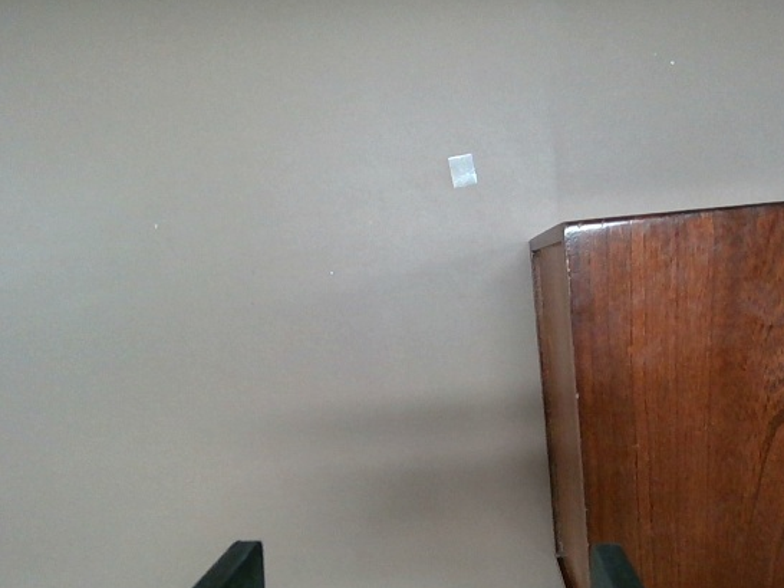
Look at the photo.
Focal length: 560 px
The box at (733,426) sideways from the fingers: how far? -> right: 7.4 inches
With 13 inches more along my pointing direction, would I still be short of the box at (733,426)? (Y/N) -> N
